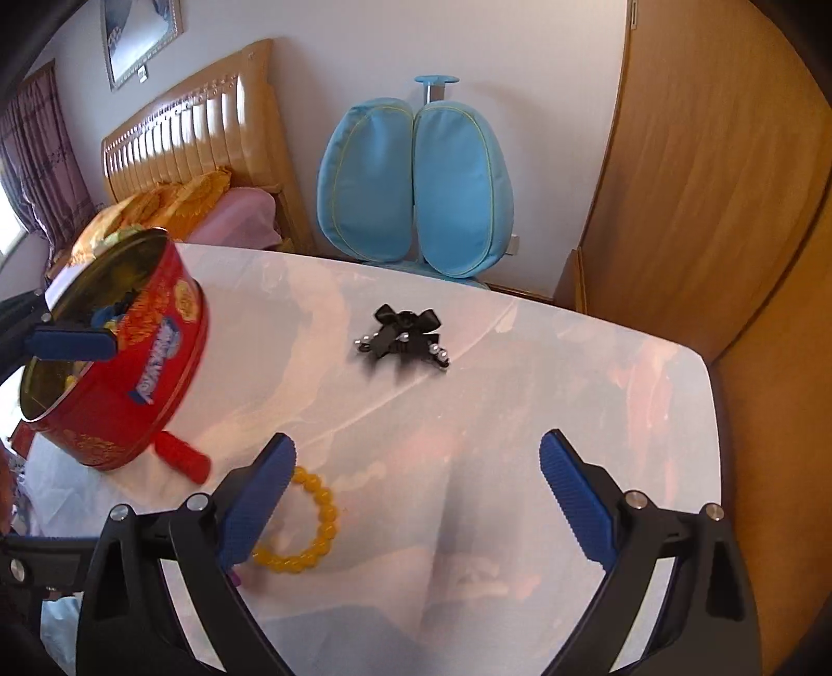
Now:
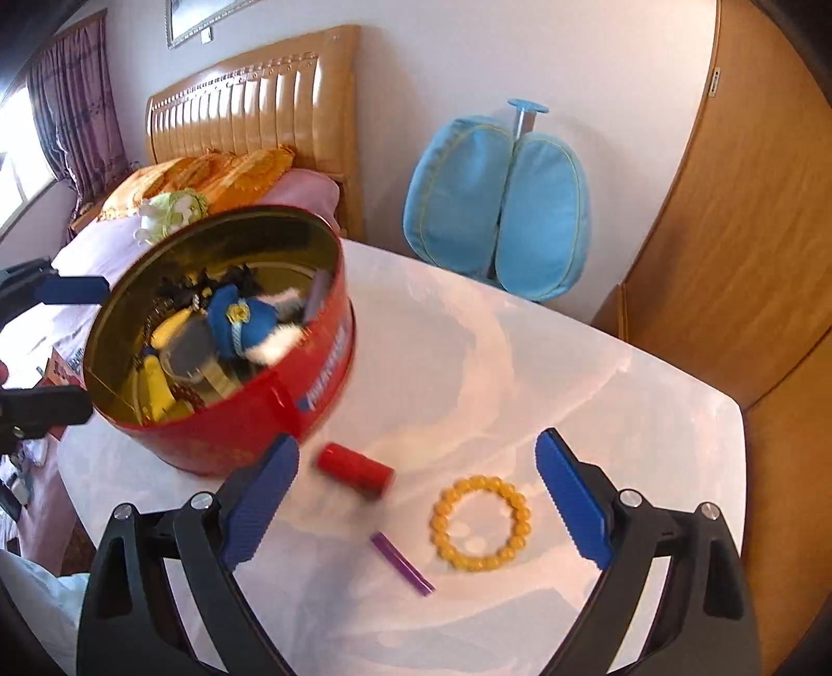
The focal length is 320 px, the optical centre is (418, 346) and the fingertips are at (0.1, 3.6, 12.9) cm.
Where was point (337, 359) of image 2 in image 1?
[165, 355]
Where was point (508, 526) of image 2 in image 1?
[314, 525]
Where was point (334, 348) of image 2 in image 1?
[158, 346]
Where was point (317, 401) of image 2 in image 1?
[153, 394]
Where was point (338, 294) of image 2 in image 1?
[152, 296]
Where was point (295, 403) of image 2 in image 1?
[128, 397]
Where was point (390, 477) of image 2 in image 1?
[206, 465]
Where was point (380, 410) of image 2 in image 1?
[215, 399]
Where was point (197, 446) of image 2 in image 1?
[72, 437]
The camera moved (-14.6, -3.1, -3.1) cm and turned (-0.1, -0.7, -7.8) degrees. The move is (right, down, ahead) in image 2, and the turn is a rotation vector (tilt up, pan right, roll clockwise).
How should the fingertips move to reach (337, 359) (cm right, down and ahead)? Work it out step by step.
Same point in image 1: (165, 355)
Lens distortion: too large to triangulate
Depth by eye ≈ 24.0 cm
Right of the camera ≈ -6.3 cm
Down from the camera ≈ 1.0 cm
Offset = (right, down, depth) − fingertips = (-6.3, 1.0, 24.0) − (0.1, 3.6, 12.9) = (-6.4, -2.6, 11.1) cm
Between the fingers? no
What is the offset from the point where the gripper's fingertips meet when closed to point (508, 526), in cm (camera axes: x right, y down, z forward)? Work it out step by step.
Same point in image 1: (314, 525)
Lens distortion: too large to triangulate
Depth by eye ≈ 20.7 cm
Right of the camera ≈ 6.7 cm
Down from the camera ≈ 13.5 cm
Offset = (right, down, depth) − fingertips = (6.7, 13.5, 20.7) − (0.1, 3.6, 12.9) = (6.6, 9.9, 7.8) cm
Between the fingers? no
